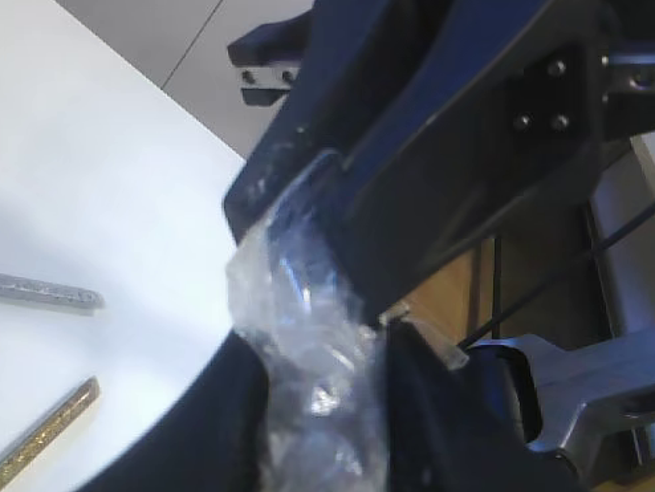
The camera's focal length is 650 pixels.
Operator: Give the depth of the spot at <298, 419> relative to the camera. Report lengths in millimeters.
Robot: 105 mm.
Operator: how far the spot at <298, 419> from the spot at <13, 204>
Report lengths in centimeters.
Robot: 46 cm.
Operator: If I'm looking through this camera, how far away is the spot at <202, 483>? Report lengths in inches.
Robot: 3 in.
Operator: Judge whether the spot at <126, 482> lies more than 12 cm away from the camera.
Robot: No.
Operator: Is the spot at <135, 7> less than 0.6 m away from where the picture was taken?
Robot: No.
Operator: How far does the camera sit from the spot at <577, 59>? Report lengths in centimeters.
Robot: 13 cm.
